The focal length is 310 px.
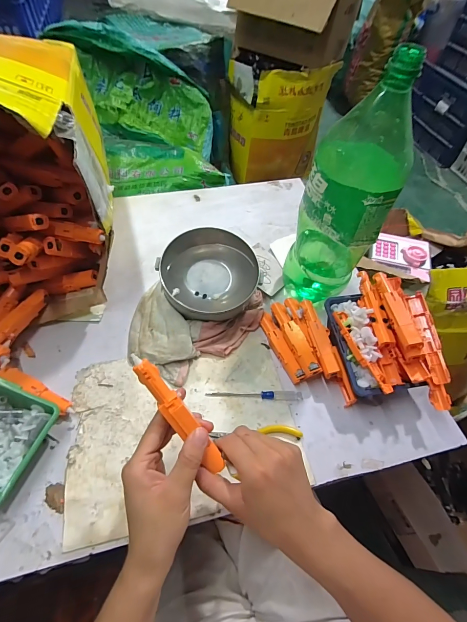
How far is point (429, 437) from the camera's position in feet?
1.338

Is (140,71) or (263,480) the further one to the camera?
(140,71)

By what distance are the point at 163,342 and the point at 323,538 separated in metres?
0.286

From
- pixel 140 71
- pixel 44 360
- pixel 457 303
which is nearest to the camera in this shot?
pixel 44 360

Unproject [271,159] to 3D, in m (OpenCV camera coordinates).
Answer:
(0.130, -0.527, 1.101)

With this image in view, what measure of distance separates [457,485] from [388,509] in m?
0.296

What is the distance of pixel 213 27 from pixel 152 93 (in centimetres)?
34.0

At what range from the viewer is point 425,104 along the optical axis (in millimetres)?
1827

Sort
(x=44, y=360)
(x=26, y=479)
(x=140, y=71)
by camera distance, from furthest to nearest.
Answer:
(x=140, y=71), (x=44, y=360), (x=26, y=479)

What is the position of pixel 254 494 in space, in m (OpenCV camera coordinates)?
(0.017, 0.152, 0.257)

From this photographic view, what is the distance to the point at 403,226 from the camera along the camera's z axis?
735 millimetres

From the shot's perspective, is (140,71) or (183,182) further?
(140,71)

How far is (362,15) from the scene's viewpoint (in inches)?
69.18

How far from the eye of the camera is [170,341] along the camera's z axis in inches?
17.10

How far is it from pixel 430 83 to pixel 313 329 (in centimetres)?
206.4

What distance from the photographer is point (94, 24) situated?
79.2 centimetres

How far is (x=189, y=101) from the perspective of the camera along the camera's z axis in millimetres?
884

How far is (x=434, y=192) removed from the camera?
5.374ft

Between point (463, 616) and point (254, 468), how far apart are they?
40.21 inches

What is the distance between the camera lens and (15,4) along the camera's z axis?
3.674ft

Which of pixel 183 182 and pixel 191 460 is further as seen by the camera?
pixel 183 182

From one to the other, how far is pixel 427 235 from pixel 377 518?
782mm

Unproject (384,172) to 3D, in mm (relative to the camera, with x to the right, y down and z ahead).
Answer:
(158, -144, 332)
